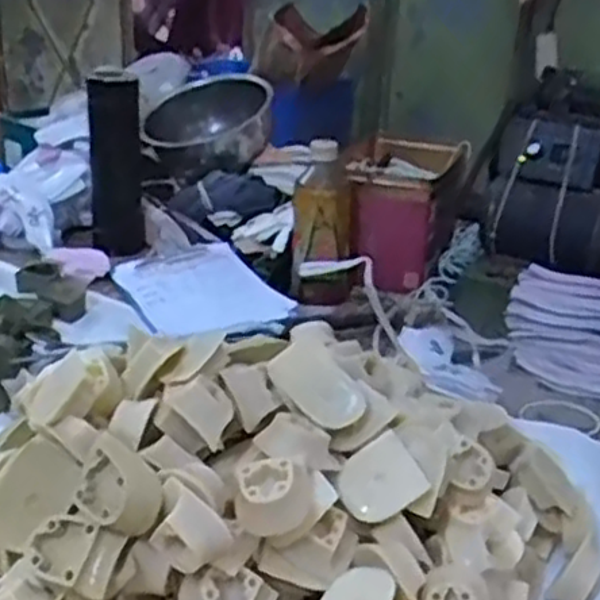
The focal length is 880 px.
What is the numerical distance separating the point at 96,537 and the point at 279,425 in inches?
4.81

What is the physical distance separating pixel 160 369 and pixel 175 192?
705 mm

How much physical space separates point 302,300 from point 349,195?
12.9 centimetres

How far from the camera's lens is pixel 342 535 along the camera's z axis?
1.651ft

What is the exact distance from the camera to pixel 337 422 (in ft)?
1.747

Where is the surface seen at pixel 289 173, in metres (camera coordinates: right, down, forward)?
(-0.013, -0.168, 1.175)

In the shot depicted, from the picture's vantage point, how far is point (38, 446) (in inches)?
19.38

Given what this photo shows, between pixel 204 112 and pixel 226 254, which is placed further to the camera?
pixel 204 112

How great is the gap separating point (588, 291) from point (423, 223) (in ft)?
0.664

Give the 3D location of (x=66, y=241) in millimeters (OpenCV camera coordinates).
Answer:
(-300, -76, 1138)

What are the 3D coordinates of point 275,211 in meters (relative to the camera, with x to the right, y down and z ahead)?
(-0.032, -0.114, 1.138)

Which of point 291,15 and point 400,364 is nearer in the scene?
point 400,364

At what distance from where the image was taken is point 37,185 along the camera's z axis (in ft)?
3.767

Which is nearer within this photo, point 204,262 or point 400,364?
point 400,364

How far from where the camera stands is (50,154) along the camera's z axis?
1193 millimetres

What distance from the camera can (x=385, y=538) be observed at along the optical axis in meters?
0.512

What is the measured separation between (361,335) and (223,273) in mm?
207

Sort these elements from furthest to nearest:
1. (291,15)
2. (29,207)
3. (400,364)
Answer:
(291,15) → (29,207) → (400,364)

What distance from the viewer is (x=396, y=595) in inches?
19.23

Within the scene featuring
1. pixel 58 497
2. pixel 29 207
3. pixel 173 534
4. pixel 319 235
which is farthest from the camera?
pixel 29 207

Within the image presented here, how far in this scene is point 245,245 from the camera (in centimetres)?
108.2

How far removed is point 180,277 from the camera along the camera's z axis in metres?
1.009

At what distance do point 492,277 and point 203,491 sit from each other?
591 mm
